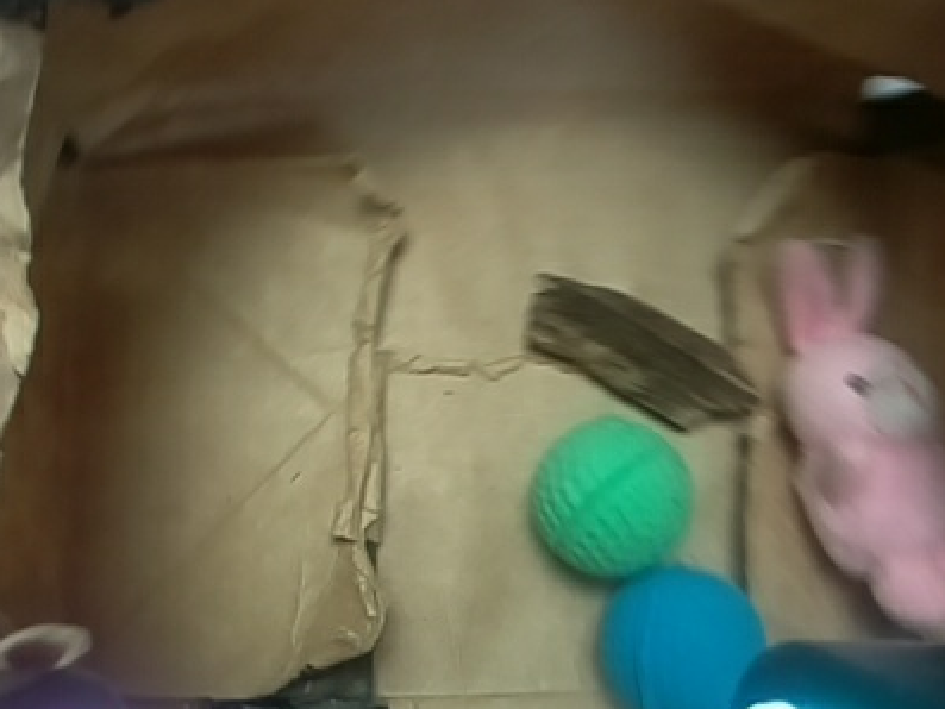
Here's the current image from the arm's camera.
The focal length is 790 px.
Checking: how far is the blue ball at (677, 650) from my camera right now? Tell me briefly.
About 18.5 centimeters.
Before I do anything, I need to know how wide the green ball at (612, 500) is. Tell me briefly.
Around 4.0 centimeters across.
